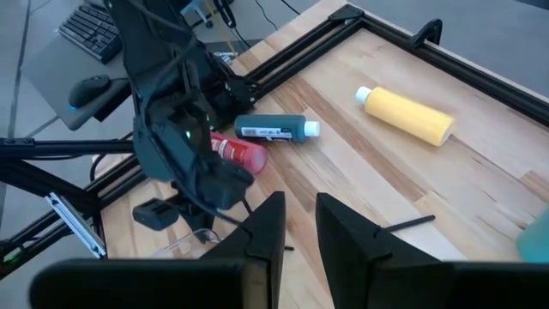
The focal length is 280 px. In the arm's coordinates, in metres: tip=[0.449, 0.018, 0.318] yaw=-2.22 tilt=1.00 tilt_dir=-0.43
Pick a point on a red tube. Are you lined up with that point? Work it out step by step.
Red tube: pixel (238, 154)
Going straight down, the gripper lands at: (364, 302)
Gap right in the picture ≈ -0.176 m
Gap up in the picture ≈ 0.244 m
Picture right, in the arm's axes = (cos(yaw), sin(yaw)) = (cos(-2.22), sin(-2.22)) = (-0.605, -0.797)
Picture up, in the arm's axes = (-sin(yaw), cos(yaw)) = (0.797, -0.605)
Move = gap right × picture right + gap up × picture up = -0.176 × (-0.605, -0.797) + 0.244 × (0.797, -0.605) = (0.301, -0.007) m
Goal = tip + move = (0.449, 0.018) + (0.301, -0.007) = (0.750, 0.011) m
Distance to move = √(0.301² + (-0.007)²) = 0.301 m
Lined up (within 0.02 m)? 0.301 ≥ 0.02, so no
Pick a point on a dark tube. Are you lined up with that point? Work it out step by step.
Dark tube: pixel (274, 129)
Going straight down, the gripper lands at: (364, 302)
Gap right in the picture ≈ -0.108 m
Gap up in the picture ≈ 0.285 m
Picture right, in the arm's axes = (cos(yaw), sin(yaw)) = (cos(-2.22), sin(-2.22)) = (-0.605, -0.797)
Picture up, in the arm's axes = (-sin(yaw), cos(yaw)) = (0.797, -0.605)
Move = gap right × picture right + gap up × picture up = -0.108 × (-0.605, -0.797) + 0.285 × (0.797, -0.605) = (0.292, -0.086) m
Goal = tip + move = (0.449, 0.018) + (0.292, -0.086) = (0.741, -0.068) m
Distance to move = √(0.292² + (-0.086)²) = 0.304 m
Lined up (within 0.02 m)? 0.304 ≥ 0.02, so no
